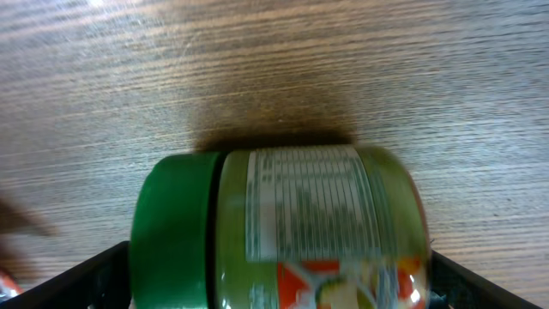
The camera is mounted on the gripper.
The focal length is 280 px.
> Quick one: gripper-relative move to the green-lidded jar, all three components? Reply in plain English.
Estimate: 2 millimeters to the right, 21 millimeters up and 11 millimeters back.
